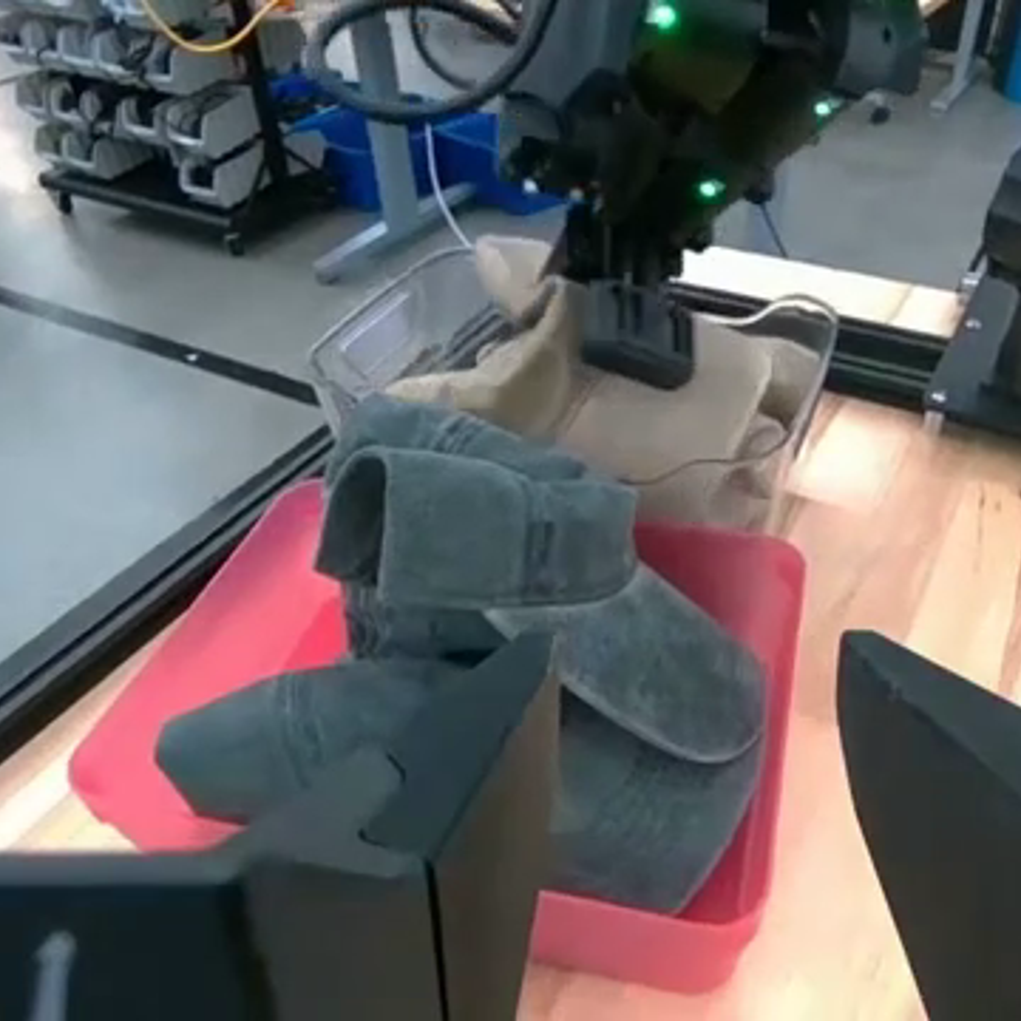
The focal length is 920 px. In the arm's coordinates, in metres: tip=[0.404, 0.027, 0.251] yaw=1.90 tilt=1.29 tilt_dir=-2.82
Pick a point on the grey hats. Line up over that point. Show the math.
Grey hats: pixel (656, 665)
Where the gripper would land: below the picture
Gap right in the picture: about 0.004 m
Gap up in the picture: about 0.160 m
Picture right, in the arm's axes = (cos(yaw), sin(yaw)) = (cos(1.90), sin(1.90)) = (-0.323, 0.946)
Picture up, in the arm's axes = (-sin(yaw), cos(yaw)) = (-0.946, -0.323)
Move = gap right * picture right + gap up * picture up = 0.004 * (-0.323, 0.946) + 0.160 * (-0.946, -0.323) = (-0.153, -0.048) m
Target = tip + move = (0.404, 0.027) + (-0.153, -0.048) = (0.251, -0.021) m
Distance to move = sqrt((-0.153)^2 + (-0.048)^2) = 0.160 m
Lined up before moving (within 0.02 m)? 0.160 >= 0.02, so no
